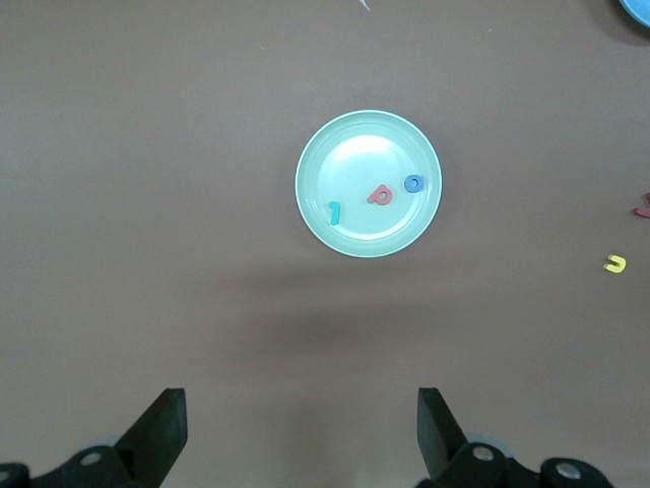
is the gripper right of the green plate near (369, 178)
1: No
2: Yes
1

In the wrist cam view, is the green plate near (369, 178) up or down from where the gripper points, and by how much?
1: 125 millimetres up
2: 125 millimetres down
1

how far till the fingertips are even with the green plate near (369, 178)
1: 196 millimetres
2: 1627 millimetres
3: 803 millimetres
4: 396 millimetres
4

